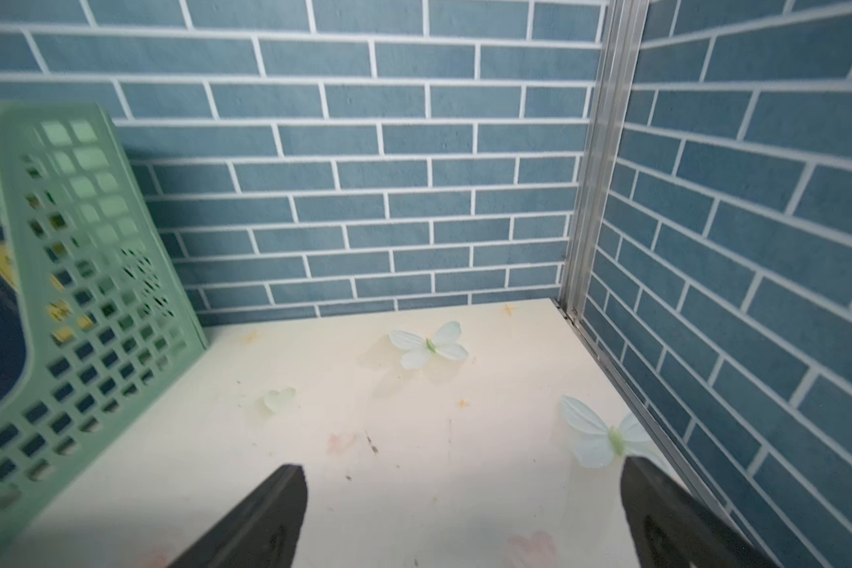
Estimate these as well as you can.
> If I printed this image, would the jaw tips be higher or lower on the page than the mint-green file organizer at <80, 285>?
lower
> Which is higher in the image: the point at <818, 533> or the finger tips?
the finger tips
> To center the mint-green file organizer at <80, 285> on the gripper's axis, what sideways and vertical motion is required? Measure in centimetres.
36.1 centimetres to the left and 5.3 centimetres down
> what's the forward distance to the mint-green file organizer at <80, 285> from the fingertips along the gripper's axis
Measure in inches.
8.5 inches
